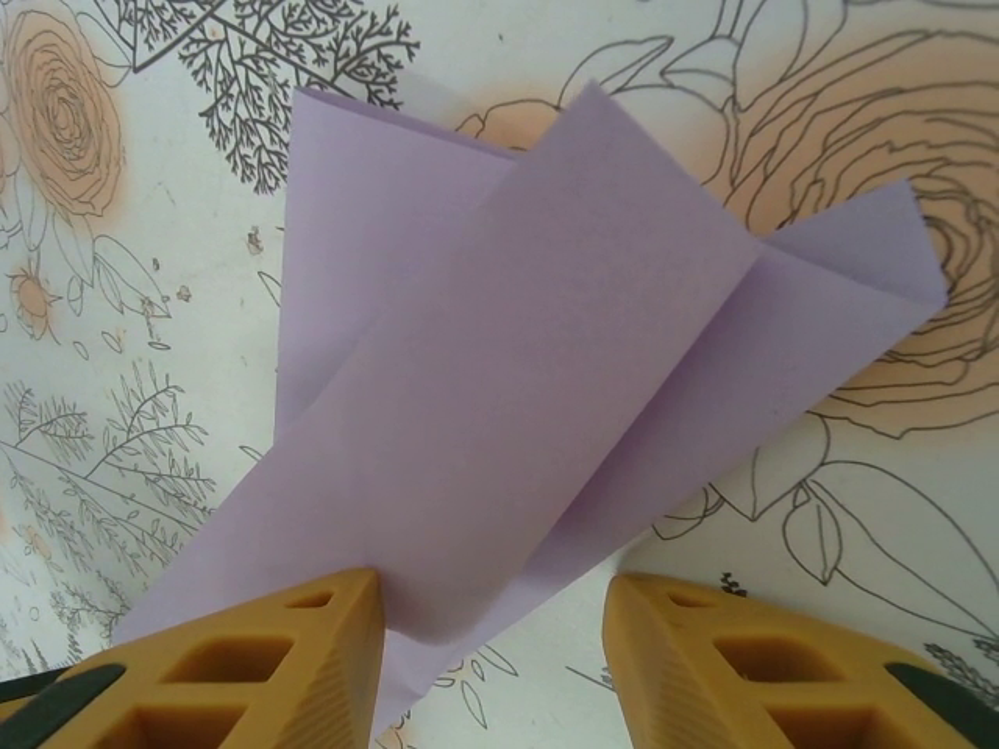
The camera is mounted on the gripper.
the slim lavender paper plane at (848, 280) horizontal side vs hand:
right
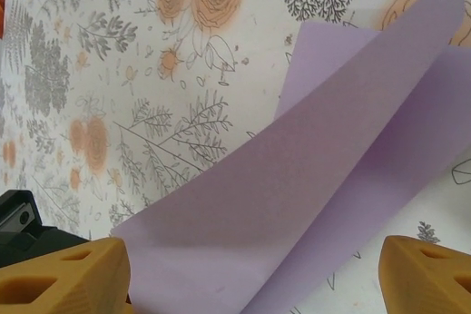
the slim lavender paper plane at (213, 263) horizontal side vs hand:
left
